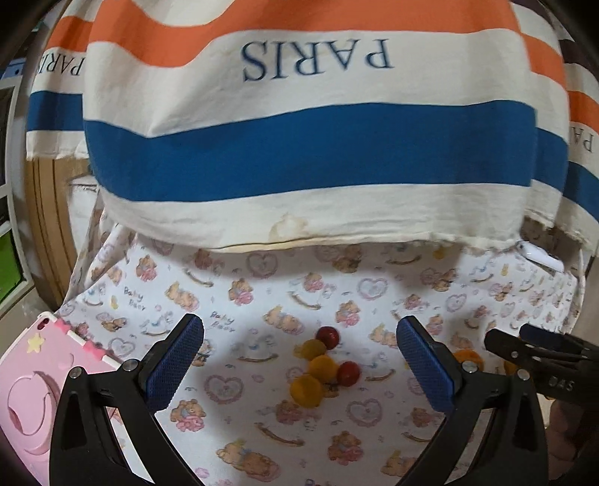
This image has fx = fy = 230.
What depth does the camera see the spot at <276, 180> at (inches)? approx. 6.6 in
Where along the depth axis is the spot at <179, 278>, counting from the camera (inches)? approx. 10.2 in
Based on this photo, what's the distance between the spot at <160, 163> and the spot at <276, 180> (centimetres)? approx. 9.9 cm
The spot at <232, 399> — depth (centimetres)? approx. 16.5 cm
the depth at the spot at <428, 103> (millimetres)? approx. 130 mm
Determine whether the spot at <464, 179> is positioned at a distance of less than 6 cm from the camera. no
